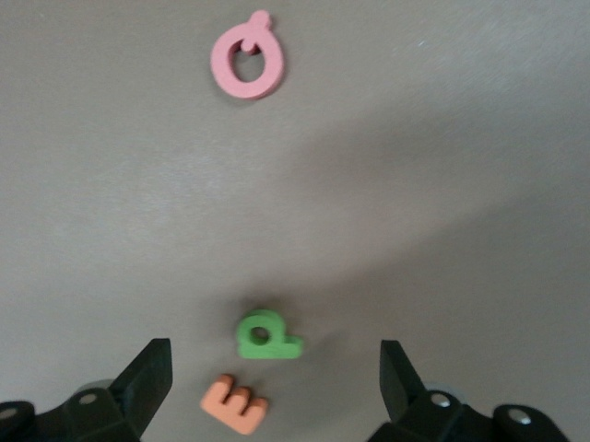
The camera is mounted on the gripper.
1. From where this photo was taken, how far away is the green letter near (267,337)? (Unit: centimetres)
19.0 centimetres
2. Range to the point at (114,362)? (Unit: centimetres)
20.2 centimetres
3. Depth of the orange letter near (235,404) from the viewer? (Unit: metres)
0.191 metres
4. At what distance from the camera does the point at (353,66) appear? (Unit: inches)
6.6 inches
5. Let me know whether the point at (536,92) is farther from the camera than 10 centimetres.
yes
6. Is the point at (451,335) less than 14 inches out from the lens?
yes
